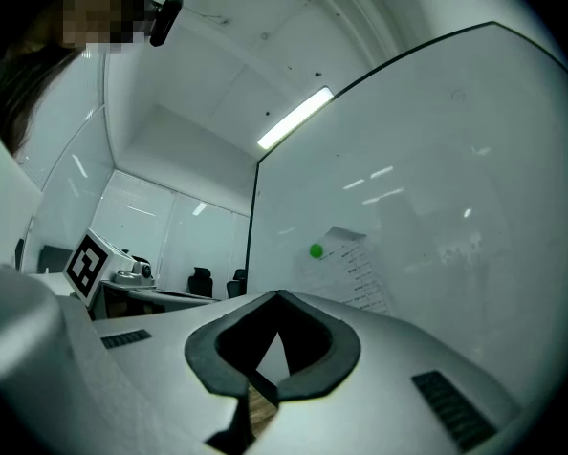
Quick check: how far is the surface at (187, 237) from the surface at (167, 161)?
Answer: Somewhere around 139 centimeters.
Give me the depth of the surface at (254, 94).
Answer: Close to 174 centimeters.
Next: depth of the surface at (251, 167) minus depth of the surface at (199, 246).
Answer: 104 centimeters, approximately.
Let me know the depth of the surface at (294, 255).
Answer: It's about 38 centimeters away.
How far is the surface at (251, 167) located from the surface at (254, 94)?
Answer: That's roughly 161 centimeters.
